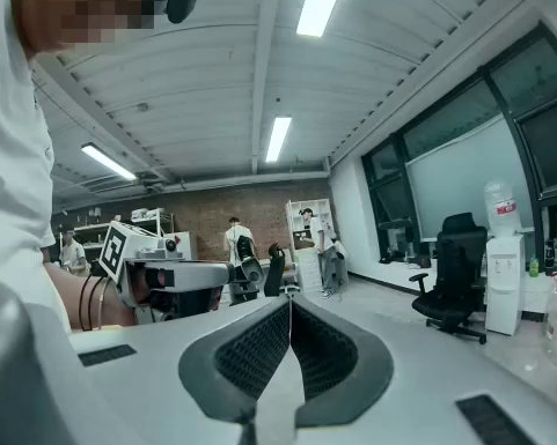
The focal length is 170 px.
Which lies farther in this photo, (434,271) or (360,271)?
(360,271)

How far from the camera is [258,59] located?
112.6 cm

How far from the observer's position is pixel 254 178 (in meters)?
3.658

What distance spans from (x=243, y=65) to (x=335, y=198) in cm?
346.1

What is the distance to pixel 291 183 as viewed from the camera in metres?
4.138

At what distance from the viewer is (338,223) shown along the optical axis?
414.5 cm

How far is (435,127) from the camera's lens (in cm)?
170.0

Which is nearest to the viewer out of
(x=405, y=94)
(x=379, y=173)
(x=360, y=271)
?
(x=405, y=94)

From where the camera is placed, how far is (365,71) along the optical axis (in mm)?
1454

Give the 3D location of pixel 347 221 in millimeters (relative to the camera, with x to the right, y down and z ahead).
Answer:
(1550, -14, 3741)

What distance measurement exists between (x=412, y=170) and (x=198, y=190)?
4.224m

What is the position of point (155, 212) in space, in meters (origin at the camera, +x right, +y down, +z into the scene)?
(-2.399, -0.173, 3.069)

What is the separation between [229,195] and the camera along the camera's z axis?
3899 millimetres

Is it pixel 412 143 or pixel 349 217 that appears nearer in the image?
pixel 412 143

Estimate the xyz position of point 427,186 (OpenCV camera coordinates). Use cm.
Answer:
(215.0, -49.0, 200.3)

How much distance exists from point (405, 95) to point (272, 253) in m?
2.693

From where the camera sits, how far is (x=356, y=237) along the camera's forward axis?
137.44 inches

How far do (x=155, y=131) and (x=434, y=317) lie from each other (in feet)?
12.254

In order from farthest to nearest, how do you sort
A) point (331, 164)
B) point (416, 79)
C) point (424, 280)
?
point (331, 164) → point (424, 280) → point (416, 79)

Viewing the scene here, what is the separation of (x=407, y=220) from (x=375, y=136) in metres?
1.516

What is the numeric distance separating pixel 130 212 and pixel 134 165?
4.396ft

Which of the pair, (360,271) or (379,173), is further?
(360,271)

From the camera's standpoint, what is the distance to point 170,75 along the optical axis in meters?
1.271
